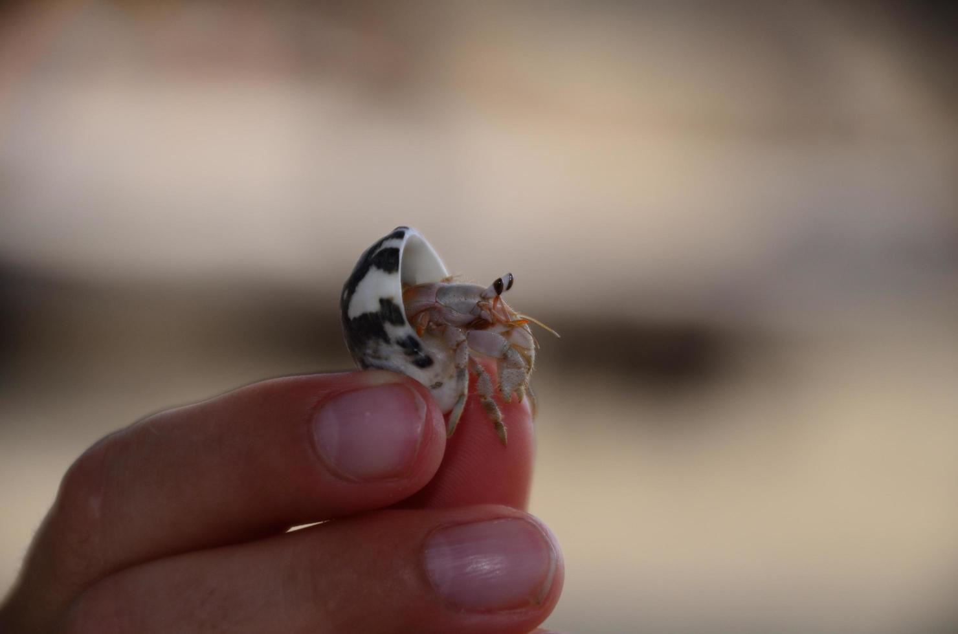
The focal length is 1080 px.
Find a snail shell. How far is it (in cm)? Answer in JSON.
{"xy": [389, 317], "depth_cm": 11.3}
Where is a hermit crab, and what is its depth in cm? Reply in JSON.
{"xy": [435, 327], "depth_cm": 12.5}
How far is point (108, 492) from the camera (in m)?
0.112
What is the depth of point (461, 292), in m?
0.122
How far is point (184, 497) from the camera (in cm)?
11.0
